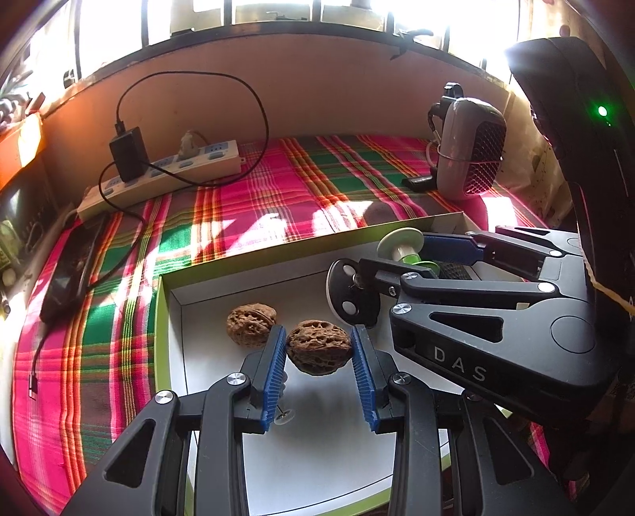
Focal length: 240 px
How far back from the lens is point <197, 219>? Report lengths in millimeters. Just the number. 218
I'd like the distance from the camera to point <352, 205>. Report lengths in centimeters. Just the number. 23.4
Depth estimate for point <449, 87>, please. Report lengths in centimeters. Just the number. 20.7
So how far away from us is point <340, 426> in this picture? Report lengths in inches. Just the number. 4.3
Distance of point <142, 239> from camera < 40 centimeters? Yes
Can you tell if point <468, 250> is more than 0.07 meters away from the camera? Yes
